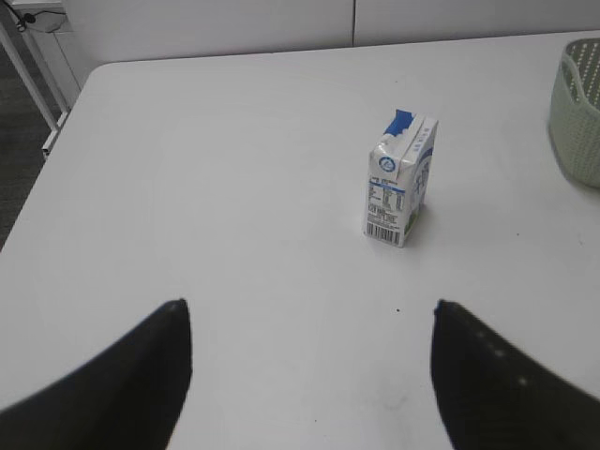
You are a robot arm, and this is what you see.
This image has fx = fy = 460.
The distance separating the basket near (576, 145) from the fingertips is 17.4 inches.
The separation between the fingertips and the milk measures 9.8 inches.
